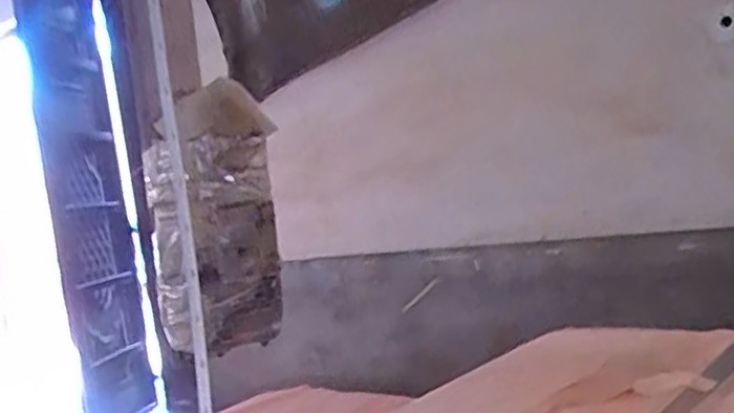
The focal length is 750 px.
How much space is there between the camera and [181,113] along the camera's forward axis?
0.62 metres

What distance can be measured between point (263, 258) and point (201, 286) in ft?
0.17

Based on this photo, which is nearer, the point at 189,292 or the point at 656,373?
the point at 189,292

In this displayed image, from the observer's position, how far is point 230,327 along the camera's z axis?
1.798ft

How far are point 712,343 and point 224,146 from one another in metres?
2.18

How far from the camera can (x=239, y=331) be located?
0.56 meters

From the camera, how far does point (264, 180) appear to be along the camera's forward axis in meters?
0.58

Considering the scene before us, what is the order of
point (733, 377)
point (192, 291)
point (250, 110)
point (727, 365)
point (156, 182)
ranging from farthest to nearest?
1. point (727, 365)
2. point (733, 377)
3. point (250, 110)
4. point (156, 182)
5. point (192, 291)

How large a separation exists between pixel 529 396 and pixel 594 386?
205 millimetres

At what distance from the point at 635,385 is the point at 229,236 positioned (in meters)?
1.66

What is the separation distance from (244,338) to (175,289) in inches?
2.46

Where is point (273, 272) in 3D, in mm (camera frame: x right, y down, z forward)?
(-72, 50, 571)

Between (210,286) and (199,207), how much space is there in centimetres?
6.1

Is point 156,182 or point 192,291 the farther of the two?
point 156,182

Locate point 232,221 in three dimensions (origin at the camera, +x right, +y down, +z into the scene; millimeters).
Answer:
(-99, 11, 552)

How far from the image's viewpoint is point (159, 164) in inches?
22.42

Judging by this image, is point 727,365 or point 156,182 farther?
point 727,365

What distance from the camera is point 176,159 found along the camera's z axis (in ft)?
1.86

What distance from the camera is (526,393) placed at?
1953mm

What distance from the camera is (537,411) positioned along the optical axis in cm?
183.9

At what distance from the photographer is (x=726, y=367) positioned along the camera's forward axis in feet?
6.79

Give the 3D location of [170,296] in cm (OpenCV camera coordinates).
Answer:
(-14.7, 6.7, 55.8)

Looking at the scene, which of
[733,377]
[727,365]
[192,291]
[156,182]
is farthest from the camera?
[727,365]
